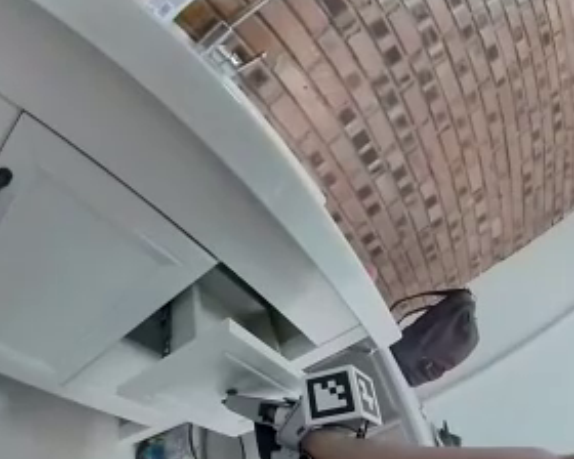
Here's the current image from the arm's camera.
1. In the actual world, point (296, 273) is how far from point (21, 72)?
roughly 41.1 cm
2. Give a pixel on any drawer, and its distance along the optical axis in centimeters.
(226, 365), 36.3 cm
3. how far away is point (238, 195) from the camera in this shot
roughly 36.8 cm
